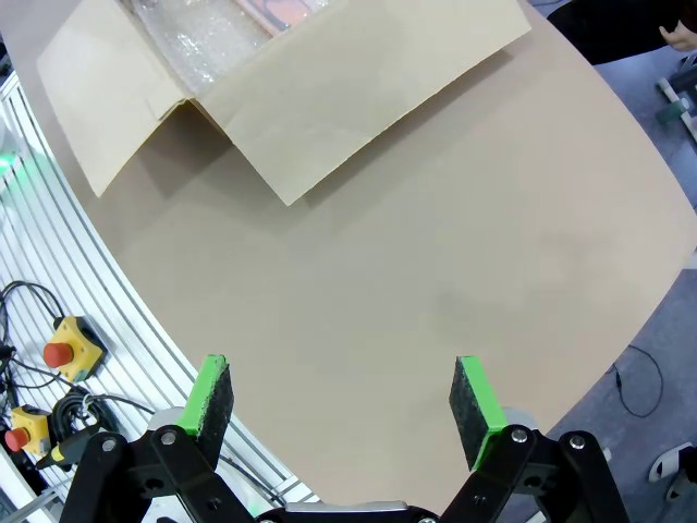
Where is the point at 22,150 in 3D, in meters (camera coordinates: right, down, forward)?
(-0.634, -0.230, 0.547)

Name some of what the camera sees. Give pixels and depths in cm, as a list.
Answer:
- yellow emergency-stop box (65, 348): 47.5 cm

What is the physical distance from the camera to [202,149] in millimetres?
397

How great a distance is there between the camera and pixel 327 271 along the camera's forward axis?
39.2 centimetres

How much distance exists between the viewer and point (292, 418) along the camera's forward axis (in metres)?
0.392

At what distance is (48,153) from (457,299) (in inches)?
28.50

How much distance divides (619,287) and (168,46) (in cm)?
60.6

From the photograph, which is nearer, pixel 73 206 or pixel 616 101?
pixel 616 101

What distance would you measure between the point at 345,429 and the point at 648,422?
154.6 cm

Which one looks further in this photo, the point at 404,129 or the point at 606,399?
the point at 606,399

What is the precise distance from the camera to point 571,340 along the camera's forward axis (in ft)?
1.264

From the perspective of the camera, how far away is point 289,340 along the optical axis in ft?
1.289

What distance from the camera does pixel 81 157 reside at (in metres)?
0.318

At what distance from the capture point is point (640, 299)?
384 mm

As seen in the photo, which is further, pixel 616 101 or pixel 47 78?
pixel 616 101

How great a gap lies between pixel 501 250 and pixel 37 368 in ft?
2.574

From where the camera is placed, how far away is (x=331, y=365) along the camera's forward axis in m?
0.391

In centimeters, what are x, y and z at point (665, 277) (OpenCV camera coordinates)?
(40.0, 1.0, 38.3)
